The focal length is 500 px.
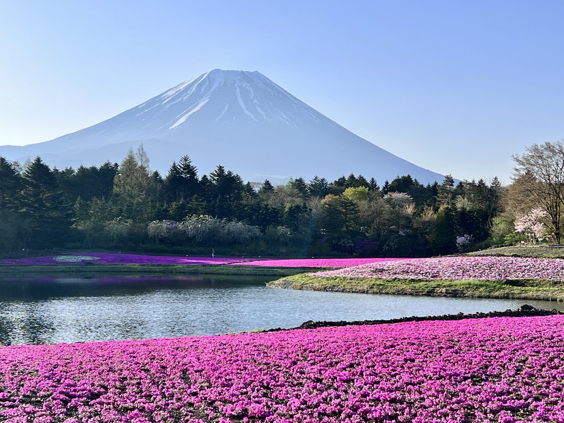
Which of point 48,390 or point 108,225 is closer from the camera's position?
point 48,390

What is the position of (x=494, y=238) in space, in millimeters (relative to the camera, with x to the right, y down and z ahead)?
(24985, 3230, 58938)

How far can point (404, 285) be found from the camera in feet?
100

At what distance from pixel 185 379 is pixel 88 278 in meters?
31.9

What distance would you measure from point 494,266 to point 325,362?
83.5 feet

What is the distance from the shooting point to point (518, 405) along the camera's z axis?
896 cm

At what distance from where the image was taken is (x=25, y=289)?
32.5m

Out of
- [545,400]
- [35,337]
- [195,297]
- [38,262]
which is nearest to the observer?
[545,400]

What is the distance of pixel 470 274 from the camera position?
105 feet

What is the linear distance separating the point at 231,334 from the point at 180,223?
168ft

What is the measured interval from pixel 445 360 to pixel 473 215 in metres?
61.7

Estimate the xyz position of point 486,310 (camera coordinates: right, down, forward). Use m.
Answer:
(9.15, 4.45, 22.47)

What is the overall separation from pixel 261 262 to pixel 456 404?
40816 millimetres

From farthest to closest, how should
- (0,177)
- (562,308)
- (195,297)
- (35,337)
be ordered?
(0,177) > (195,297) > (562,308) > (35,337)

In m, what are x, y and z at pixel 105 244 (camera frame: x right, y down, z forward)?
(-22.27, 4.12, 63.31)

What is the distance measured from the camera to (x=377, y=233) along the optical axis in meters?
69.8

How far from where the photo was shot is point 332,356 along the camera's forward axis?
38.9 feet

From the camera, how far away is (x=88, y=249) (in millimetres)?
60781

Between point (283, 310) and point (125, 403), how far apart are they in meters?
14.2

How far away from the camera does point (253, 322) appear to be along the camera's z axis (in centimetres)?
2023

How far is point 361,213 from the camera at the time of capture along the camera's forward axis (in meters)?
73.8

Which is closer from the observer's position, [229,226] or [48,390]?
[48,390]

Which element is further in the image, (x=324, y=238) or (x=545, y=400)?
(x=324, y=238)
